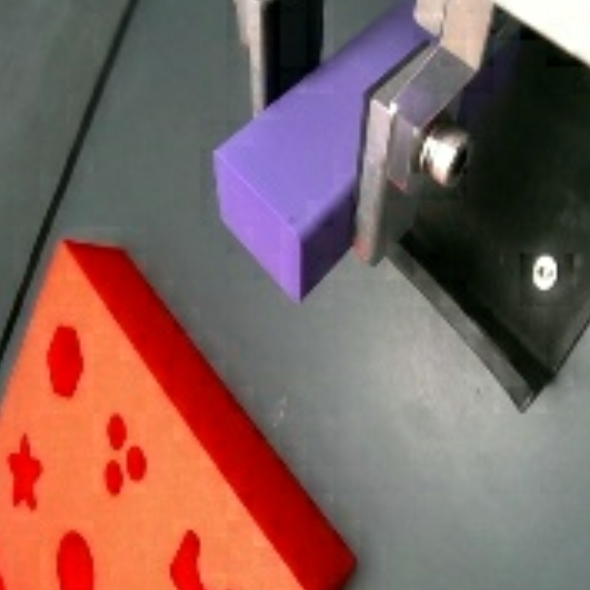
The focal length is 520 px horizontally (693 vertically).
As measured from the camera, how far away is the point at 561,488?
0.229 m

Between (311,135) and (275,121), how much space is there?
0.011m

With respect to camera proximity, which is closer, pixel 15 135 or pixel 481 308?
pixel 481 308

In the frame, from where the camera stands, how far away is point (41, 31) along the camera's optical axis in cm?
36.6

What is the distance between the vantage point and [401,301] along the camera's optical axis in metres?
0.269

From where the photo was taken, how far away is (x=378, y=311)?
0.275 metres

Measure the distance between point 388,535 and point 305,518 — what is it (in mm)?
44

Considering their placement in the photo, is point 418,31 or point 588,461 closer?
point 418,31

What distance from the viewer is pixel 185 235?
346 mm

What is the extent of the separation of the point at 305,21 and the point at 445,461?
0.175 meters

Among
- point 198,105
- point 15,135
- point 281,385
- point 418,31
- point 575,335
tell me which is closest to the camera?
point 418,31

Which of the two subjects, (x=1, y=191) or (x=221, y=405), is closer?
(x=221, y=405)

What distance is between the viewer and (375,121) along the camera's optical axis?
0.122m

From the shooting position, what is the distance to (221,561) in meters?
0.261

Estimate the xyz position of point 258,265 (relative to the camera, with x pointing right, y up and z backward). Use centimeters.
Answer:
(-2.2, 1.4, -31.5)

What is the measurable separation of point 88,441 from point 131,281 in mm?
82

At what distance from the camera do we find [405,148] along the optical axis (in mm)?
118

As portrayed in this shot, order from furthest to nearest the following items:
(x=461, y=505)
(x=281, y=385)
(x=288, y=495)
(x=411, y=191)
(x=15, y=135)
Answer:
(x=15, y=135)
(x=281, y=385)
(x=288, y=495)
(x=461, y=505)
(x=411, y=191)

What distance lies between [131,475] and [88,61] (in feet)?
0.748

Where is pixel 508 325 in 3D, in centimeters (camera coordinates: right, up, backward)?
(9.6, -1.0, -23.5)

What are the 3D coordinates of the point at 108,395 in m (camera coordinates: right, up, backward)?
(-0.109, -0.044, -0.307)

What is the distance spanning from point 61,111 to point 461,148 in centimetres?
35.3

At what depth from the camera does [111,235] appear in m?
0.382
